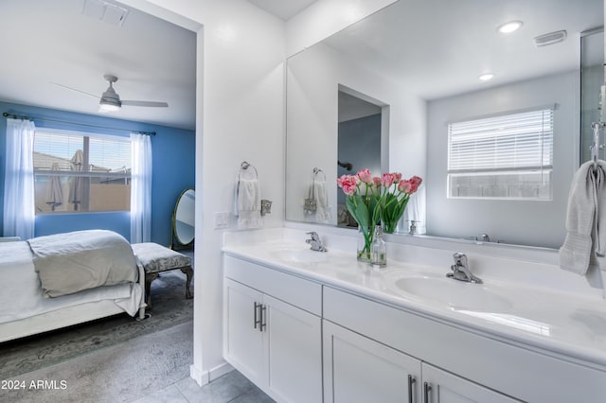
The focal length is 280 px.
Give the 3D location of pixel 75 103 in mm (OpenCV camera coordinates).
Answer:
(-3332, -1434, 4090)

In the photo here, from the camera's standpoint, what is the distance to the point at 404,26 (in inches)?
62.0

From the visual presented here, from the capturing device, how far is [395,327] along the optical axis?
3.28ft

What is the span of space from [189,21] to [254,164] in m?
0.96

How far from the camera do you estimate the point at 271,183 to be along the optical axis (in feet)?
7.18

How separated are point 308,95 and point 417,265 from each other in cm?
146

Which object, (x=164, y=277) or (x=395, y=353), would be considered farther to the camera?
(x=164, y=277)

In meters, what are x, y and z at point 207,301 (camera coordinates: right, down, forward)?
(-0.63, 0.66, 1.84)

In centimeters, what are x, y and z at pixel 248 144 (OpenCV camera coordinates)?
(-39, -41, 202)

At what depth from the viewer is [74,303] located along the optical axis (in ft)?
7.96

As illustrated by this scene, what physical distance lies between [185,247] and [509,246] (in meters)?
5.73

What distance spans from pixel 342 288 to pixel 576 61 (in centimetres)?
126

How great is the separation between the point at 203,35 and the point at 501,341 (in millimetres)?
2119

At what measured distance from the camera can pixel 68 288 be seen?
2.34m

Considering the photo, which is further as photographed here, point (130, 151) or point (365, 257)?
point (130, 151)

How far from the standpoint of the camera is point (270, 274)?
153cm

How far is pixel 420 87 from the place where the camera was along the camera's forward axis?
4.95 ft

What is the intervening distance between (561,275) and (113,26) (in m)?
3.19

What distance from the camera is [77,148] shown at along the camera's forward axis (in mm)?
4660

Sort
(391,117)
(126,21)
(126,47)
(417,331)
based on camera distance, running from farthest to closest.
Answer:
1. (126,47)
2. (126,21)
3. (391,117)
4. (417,331)

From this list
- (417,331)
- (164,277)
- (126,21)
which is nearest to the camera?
(417,331)

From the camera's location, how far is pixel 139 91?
3691mm

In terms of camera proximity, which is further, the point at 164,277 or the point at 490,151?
the point at 164,277
